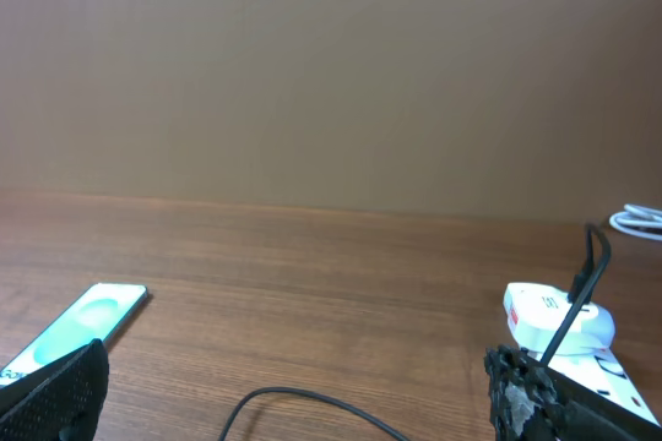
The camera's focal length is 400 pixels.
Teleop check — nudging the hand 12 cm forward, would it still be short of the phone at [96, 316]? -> Yes.
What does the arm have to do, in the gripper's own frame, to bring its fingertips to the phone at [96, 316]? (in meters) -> Go 0.205 m to the left, 0.181 m down and 0.246 m forward.
